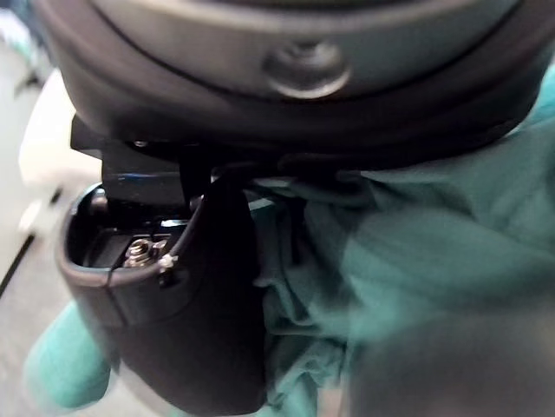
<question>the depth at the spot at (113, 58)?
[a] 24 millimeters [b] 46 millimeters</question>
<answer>b</answer>
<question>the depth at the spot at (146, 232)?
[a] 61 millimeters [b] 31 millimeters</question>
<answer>a</answer>
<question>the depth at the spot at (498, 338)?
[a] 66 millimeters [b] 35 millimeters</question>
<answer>a</answer>
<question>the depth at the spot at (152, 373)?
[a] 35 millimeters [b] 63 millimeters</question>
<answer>b</answer>
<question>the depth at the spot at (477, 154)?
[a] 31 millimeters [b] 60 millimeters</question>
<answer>b</answer>
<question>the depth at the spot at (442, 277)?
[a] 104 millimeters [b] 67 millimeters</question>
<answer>b</answer>
